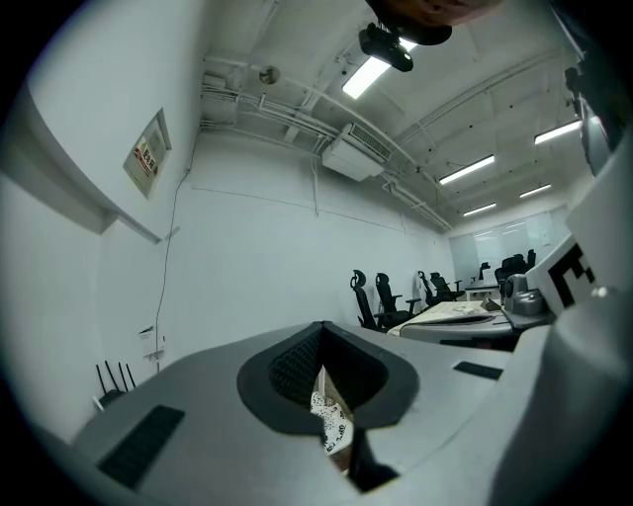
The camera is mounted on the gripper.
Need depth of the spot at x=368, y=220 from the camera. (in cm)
256.3 centimeters
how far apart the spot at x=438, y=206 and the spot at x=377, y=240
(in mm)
3579 millimeters
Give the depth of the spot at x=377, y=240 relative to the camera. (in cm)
259.0 centimeters
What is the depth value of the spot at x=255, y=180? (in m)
1.640 meters
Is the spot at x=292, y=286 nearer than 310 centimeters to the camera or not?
Yes
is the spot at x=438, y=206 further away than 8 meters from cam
No
